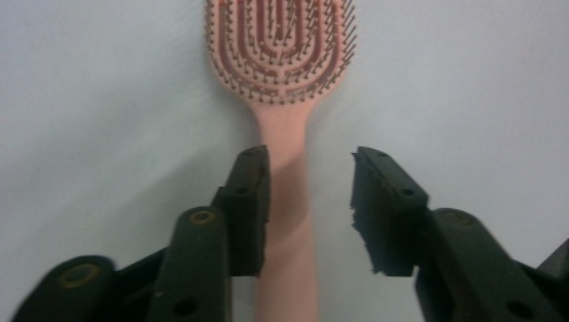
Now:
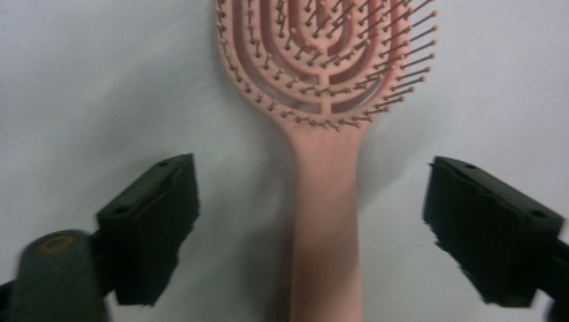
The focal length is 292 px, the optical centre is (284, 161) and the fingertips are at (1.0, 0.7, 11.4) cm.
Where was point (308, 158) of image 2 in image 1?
[267, 127]
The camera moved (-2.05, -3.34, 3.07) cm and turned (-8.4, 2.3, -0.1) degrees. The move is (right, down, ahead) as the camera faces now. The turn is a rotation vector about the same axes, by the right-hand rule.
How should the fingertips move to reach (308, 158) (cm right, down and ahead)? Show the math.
Same point in image 1: (267, 127)
Lens distortion: small
Corrected for the turn = (267, 127) rotated by (8.4, -2.3, 0.1) degrees = (255, 82)
Shift in y = 82 - 158 = -76 px
Pixels from centre = 82 - 161 = -79 px
Depth = (focal length × move down - pixels from centre × move ahead) / shift = (292 × (-3.34) - (-79) × 3.07) / (-76) = (-975.28 - (-242.53)) / (-76) = -732.75 / (-76) = 9.6 cm
Right of the camera = (x - centre x) × depth / focal length = (308 - 284) × 9.6 / 292 = 0.8 cm
Down from the camera = (y - centre y) × depth / focal length = (158 - 161) × 9.6 / 292 = -0.1 cm
Offset = (right, down, depth) - fingertips = (0.8, -0.1, 9.6) - (1.0, 0.7, 11.4) = (-0.2, -0.8, -1.8) cm
Between the fingers? maybe
